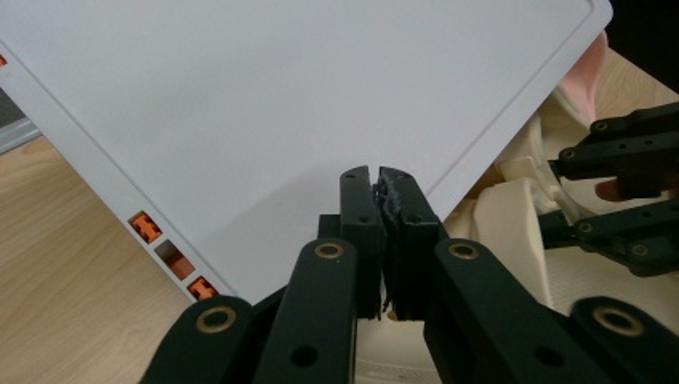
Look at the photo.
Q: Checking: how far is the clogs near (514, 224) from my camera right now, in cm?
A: 16.8
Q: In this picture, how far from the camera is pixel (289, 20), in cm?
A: 14.7
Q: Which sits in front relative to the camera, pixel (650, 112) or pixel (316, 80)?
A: pixel (316, 80)
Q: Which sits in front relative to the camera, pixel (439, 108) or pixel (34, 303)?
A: pixel (439, 108)
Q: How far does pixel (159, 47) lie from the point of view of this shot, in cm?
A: 13.0
